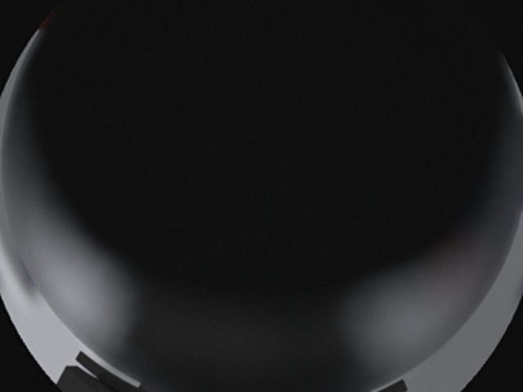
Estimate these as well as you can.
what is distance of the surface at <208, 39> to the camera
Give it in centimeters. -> 0.1 cm
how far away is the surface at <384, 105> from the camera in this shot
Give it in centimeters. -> 0.1 cm
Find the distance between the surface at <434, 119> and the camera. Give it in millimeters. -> 1 mm
